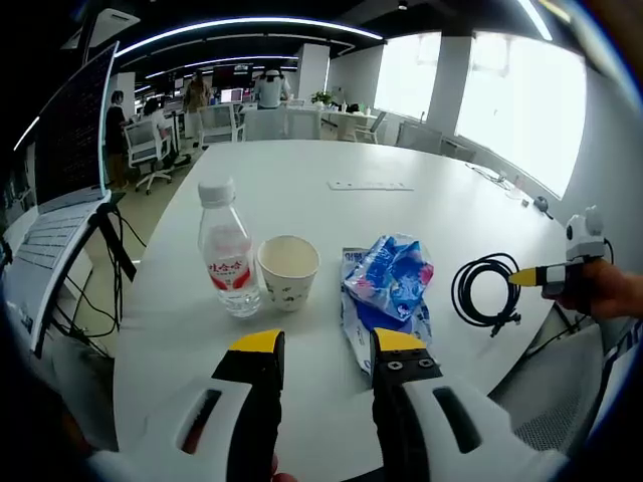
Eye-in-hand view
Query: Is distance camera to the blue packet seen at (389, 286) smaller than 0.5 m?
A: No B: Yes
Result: B
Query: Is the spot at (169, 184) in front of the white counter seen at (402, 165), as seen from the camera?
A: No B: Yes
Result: A
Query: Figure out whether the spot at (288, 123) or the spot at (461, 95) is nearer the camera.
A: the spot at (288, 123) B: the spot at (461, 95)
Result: A
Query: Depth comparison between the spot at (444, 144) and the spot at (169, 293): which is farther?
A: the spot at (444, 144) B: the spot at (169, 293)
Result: A
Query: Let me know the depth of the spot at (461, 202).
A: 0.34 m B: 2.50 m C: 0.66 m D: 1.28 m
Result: C
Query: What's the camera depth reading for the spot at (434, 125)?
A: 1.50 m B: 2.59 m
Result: B
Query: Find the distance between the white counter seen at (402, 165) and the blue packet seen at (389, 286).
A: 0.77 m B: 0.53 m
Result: A
